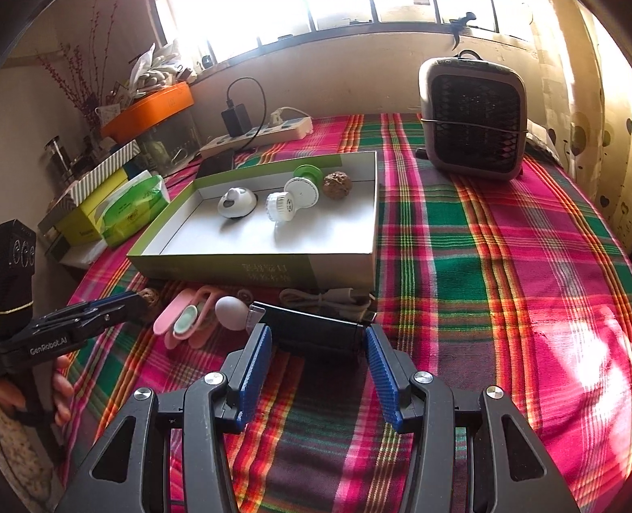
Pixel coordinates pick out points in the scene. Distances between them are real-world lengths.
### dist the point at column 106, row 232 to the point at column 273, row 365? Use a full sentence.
The vector from the point at column 106, row 232 to the point at column 273, row 365 has a length of 14.2in.

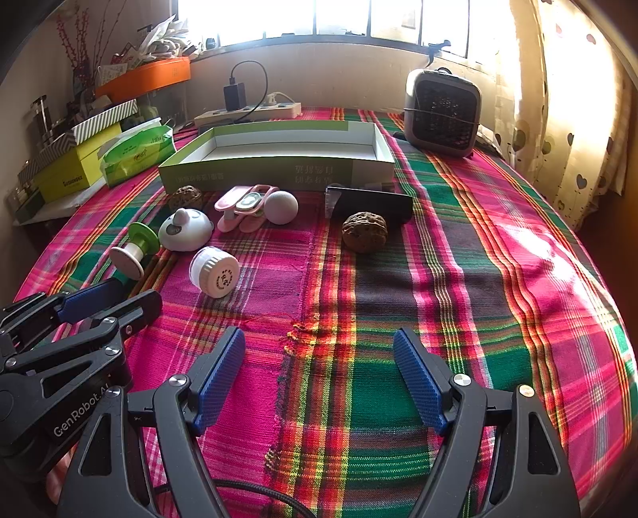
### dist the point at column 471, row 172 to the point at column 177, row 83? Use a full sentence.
The vector from the point at column 471, row 172 to the point at column 177, row 83 has a length of 28.4in.

